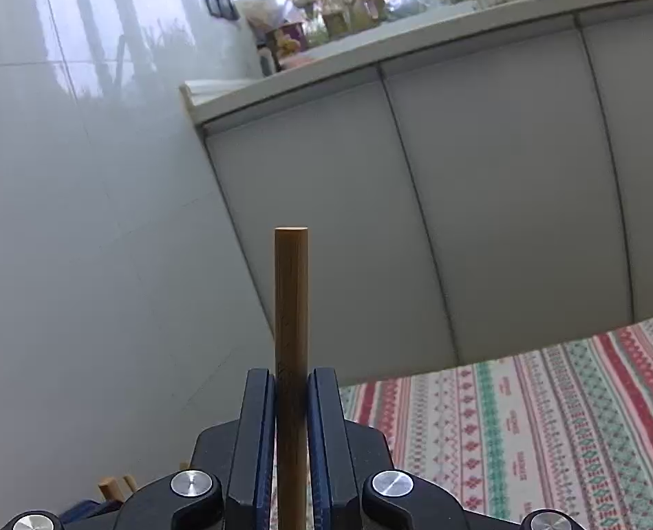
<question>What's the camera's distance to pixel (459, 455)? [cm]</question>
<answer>47.7 cm.</answer>
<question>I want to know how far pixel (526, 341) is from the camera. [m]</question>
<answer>0.999 m.</answer>
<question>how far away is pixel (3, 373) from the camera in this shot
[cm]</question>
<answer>48.6 cm.</answer>
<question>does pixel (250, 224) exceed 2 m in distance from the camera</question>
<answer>No.</answer>
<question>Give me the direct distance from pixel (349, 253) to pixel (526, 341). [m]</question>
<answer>0.413 m.</answer>
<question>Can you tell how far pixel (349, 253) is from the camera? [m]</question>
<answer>1.026 m.</answer>
